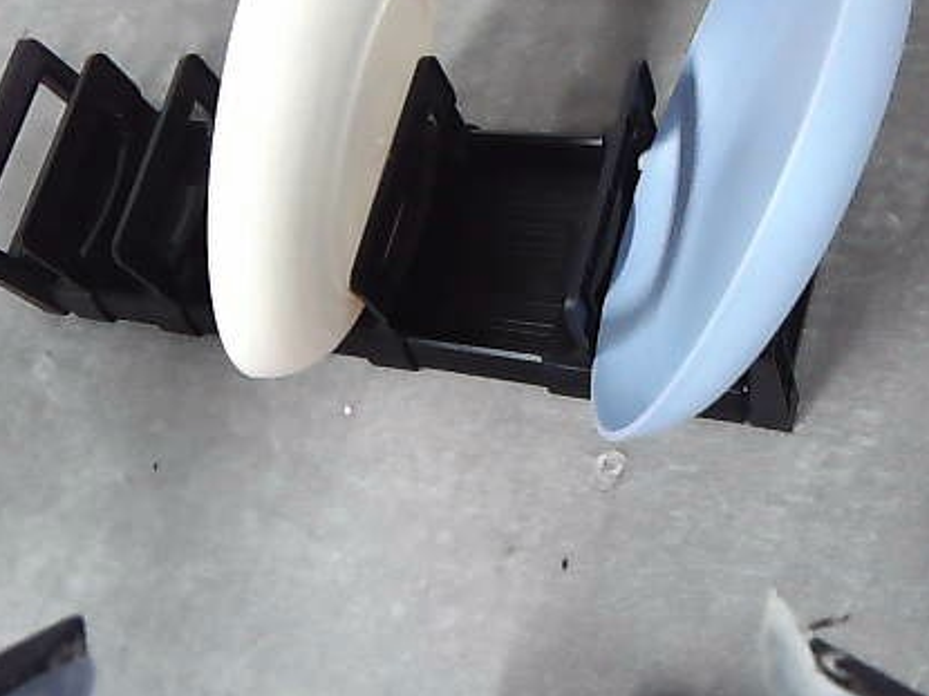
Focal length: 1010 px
- offset from gripper axis to the white plate at (332, 39): left by 31 millimeters / up by 78 millimeters
- fingertip plane to the white plate at (332, 39): 216 millimeters
